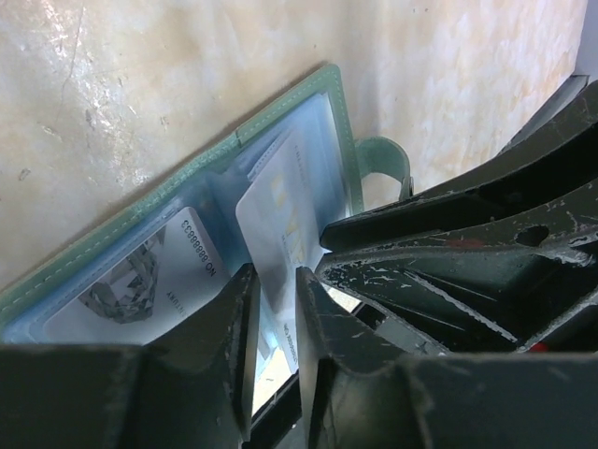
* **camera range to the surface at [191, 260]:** 13.1 cm
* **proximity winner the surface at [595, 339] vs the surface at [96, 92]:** the surface at [96, 92]
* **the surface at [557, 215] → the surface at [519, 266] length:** 2.3 cm
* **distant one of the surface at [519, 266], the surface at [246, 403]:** the surface at [519, 266]
